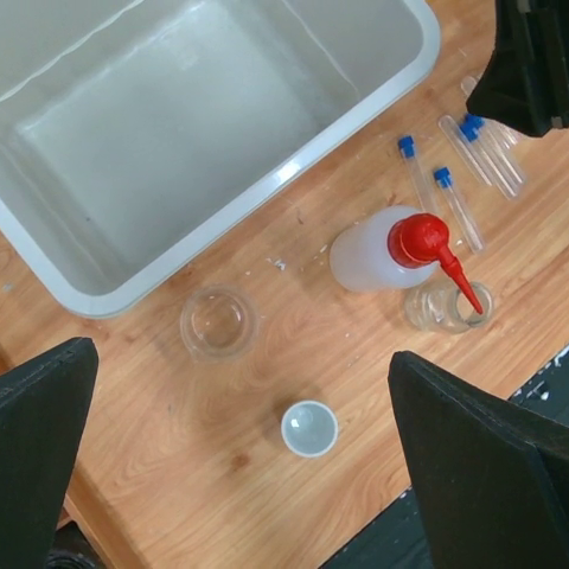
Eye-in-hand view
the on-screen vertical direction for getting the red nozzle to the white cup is down
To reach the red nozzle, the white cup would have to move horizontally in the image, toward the right.
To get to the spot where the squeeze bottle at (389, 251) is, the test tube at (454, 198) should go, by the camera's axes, 9.5 cm to the left, 5.8 cm down and 12.4 cm back.
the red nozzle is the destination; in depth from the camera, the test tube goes closer
